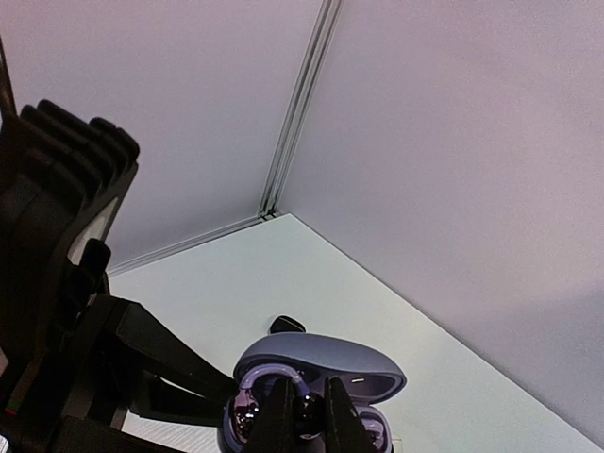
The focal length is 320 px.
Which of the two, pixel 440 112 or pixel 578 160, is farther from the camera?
pixel 440 112

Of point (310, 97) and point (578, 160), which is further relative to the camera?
point (310, 97)

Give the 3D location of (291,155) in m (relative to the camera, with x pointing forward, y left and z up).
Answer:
(0.753, 0.029, 0.166)

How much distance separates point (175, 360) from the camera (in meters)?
0.105

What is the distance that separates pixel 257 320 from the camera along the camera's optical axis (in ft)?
1.659

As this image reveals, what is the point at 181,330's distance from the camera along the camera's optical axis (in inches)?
17.43

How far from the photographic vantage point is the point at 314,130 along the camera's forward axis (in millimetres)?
693

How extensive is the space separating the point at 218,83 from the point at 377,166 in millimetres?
341

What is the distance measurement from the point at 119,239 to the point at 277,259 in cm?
31.3

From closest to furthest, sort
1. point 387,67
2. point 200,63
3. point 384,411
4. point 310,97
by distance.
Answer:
point 384,411, point 200,63, point 387,67, point 310,97

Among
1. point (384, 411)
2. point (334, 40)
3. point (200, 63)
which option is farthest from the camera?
point (334, 40)

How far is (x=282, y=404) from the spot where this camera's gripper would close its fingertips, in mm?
19

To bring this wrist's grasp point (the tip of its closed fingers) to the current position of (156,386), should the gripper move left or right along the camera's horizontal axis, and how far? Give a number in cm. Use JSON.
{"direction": "left", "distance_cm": 6.7}

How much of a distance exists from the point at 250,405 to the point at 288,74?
65.7 cm

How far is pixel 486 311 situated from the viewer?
0.544 metres

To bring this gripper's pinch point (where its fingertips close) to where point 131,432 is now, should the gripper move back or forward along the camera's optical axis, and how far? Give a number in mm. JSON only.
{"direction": "forward", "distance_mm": 199}

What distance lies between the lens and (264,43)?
531 mm

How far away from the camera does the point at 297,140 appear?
0.730 meters

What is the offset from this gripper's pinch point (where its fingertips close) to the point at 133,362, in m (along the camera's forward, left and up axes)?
(0.009, 0.065, 0.001)

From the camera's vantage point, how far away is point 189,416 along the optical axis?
0.120 m

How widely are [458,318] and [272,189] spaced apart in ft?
1.734

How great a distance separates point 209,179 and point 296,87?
277mm

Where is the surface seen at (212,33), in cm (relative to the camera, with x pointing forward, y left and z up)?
(43.6, 14.4, 30.5)

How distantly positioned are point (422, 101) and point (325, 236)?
376mm

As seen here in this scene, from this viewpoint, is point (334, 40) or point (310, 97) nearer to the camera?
point (334, 40)

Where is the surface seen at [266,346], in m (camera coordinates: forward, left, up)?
(0.101, 0.012, -0.040)

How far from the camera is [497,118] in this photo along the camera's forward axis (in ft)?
1.475
